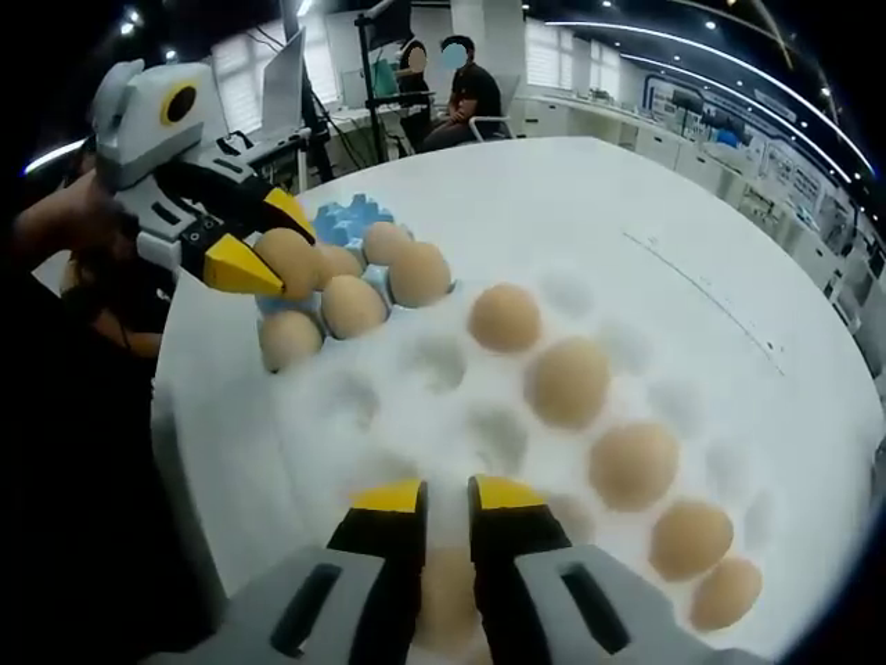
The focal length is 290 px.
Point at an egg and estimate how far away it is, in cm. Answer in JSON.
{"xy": [505, 319], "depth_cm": 15.4}
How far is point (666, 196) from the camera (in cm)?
40.4
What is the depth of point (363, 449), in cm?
12.8
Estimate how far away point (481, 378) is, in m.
0.15
